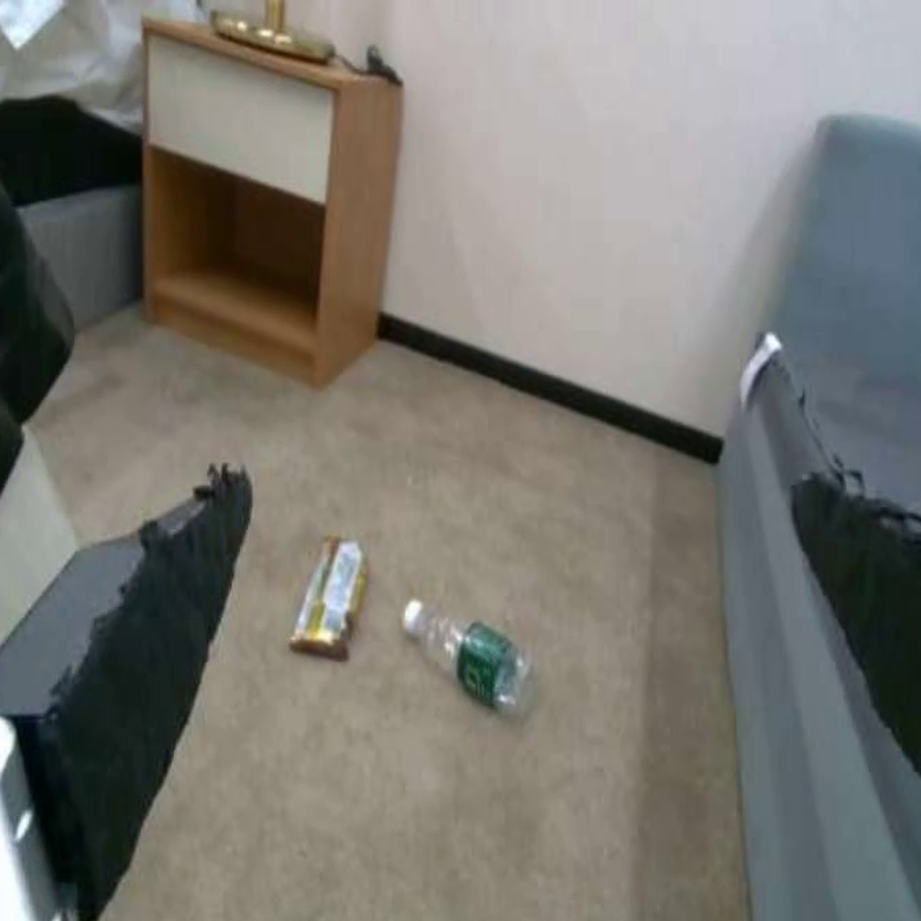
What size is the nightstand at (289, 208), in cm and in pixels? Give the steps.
Real size ≈ 48.8 cm
Opposite edges: (144, 193), (388, 219)
Apparent size = √((388 - 144)² + (219 - 193)²) = 245 px
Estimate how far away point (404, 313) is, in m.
1.594
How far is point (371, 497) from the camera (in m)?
1.106
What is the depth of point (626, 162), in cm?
137.7
